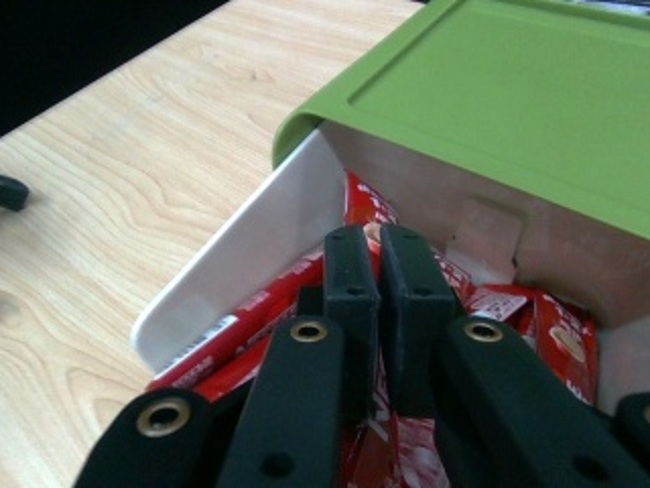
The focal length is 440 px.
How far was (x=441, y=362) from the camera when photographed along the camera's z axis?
0.241 ft

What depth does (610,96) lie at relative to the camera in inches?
6.18

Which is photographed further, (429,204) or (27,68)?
(27,68)

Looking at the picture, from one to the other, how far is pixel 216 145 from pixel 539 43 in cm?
24.8

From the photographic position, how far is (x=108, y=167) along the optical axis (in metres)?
0.351

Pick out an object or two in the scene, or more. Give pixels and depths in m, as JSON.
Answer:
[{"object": "green box", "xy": [555, 112], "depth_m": 0.153}]

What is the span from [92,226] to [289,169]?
212 millimetres

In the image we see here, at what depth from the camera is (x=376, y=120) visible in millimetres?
153

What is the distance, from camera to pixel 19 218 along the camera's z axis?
1.063 feet

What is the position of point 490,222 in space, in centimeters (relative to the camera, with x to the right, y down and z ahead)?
(6.9, -0.9, 18.3)

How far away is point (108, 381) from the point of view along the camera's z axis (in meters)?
0.237

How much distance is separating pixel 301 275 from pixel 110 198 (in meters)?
0.214

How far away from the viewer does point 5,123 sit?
523 millimetres

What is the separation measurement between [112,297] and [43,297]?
4.7 cm

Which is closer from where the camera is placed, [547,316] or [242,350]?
[242,350]

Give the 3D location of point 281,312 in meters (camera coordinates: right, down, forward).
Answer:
(-0.017, 0.026, 0.169)

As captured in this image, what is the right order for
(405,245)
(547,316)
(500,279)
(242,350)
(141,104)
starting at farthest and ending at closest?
(141,104)
(500,279)
(547,316)
(242,350)
(405,245)

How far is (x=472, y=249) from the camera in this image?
20.2 cm
